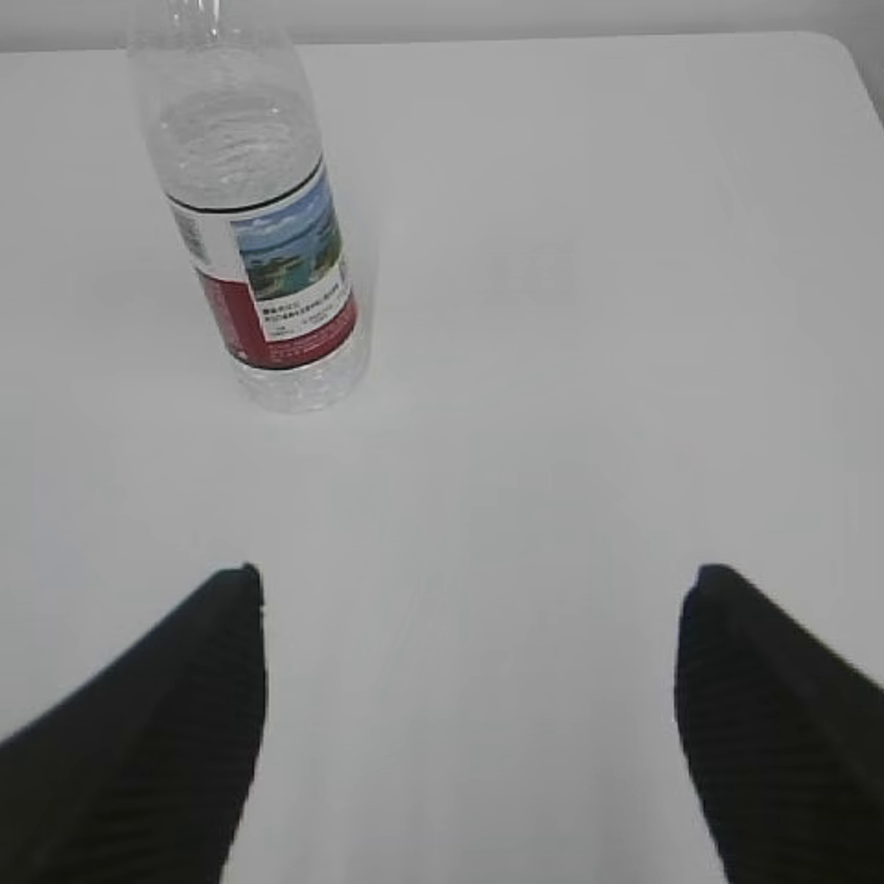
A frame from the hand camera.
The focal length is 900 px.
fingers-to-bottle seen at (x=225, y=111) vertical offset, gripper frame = up: 0.037 meters
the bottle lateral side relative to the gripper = left
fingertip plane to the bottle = 0.234 meters
